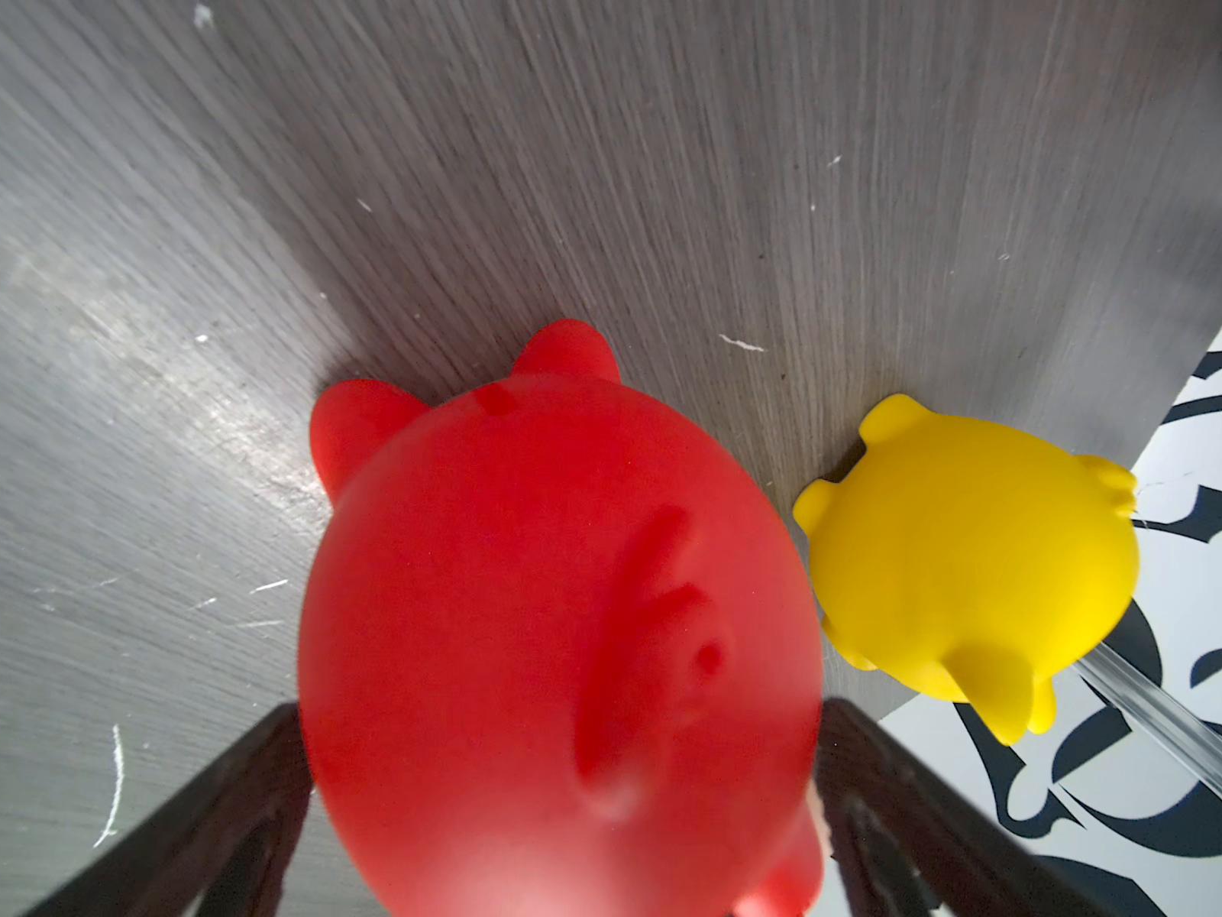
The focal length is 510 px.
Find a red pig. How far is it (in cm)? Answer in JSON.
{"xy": [561, 663], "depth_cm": 7.2}
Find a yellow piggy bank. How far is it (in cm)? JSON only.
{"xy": [974, 549], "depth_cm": 18.5}
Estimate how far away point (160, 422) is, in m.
0.119
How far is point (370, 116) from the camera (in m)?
0.101
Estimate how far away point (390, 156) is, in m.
0.106
